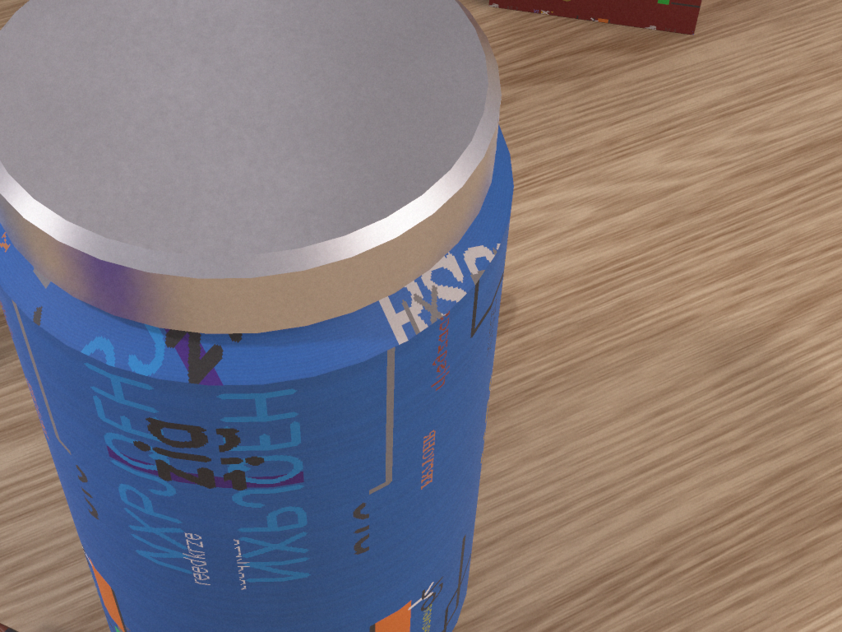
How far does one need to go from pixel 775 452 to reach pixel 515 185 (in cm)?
10.8

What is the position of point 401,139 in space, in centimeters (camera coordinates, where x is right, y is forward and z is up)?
(-0.3, 18.0, 2.4)

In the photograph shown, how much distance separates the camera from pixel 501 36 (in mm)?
421

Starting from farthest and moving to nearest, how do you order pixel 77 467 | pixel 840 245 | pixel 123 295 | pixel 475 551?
pixel 840 245 > pixel 475 551 > pixel 77 467 > pixel 123 295

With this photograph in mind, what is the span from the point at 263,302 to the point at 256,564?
0.06 meters

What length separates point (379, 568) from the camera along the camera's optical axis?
8.98 inches

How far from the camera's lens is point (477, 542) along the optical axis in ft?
1.00

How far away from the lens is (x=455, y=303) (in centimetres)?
18.8

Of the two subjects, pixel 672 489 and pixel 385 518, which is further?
pixel 672 489

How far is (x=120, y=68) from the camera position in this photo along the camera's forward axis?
0.615ft

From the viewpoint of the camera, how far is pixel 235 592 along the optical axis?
0.730 ft

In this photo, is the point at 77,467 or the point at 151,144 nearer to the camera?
the point at 151,144

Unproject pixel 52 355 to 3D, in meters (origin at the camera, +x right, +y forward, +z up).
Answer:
(-0.052, 0.187, -0.006)

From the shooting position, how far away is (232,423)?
18.4 cm

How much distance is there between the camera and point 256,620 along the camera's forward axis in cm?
23.0

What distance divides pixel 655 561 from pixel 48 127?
181mm
